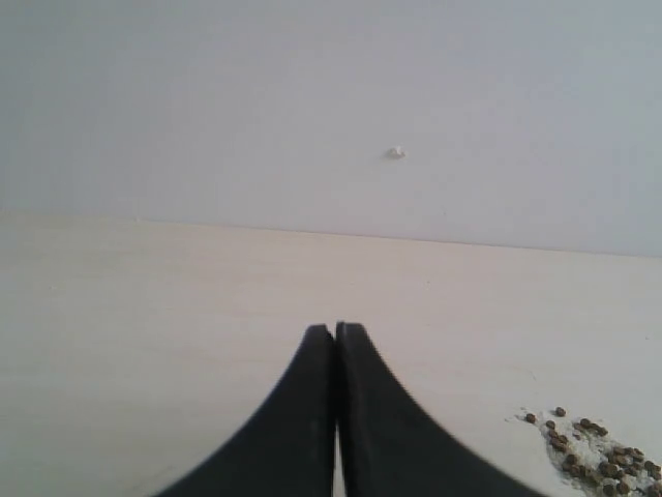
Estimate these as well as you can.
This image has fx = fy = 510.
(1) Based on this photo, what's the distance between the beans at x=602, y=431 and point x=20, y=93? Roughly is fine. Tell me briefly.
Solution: approx 69 centimeters
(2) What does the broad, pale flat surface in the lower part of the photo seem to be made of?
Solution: It seems to be made of light-coloured wood or a wood-like board.
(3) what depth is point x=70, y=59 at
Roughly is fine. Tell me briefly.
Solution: The camera is 60 centimeters from point x=70, y=59.
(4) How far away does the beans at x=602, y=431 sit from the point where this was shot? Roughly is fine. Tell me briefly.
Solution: It's about 39 centimeters away.
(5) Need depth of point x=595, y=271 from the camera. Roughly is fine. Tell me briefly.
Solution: Around 67 centimeters.
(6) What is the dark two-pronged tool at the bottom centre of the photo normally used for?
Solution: It is normally used for gripping and picking up objects.
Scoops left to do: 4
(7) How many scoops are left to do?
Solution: 4 scoops
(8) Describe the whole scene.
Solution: A pale, mostly empty surface stretches out in front of a plain, light grey wall. Dark gripper fingers reach in from the bottom centre, and a scatter of small brown pieces lies in the lower right corner. A small pale spot or fixture shows on the wall.
